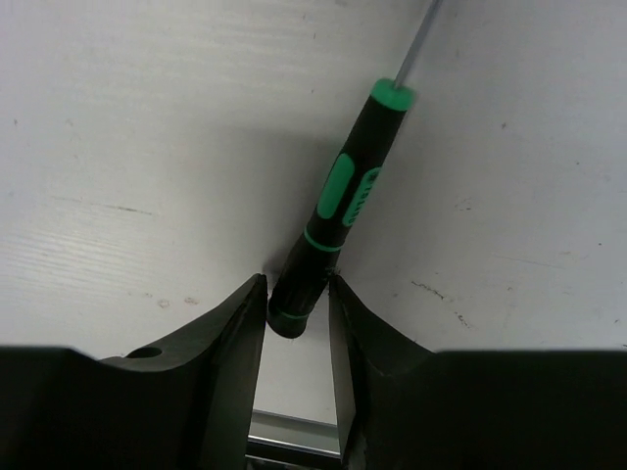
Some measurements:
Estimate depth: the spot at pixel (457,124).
about 0.097 m

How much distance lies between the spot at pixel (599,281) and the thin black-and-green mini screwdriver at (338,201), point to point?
about 0.094 m

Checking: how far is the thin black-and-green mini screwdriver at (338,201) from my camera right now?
about 0.109 m

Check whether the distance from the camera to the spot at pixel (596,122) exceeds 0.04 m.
yes

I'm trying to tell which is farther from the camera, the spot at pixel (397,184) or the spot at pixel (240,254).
the spot at pixel (240,254)

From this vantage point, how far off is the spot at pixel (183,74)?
about 0.099 m

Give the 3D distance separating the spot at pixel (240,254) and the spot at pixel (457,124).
about 0.085 m

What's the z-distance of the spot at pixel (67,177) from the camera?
about 0.128 m

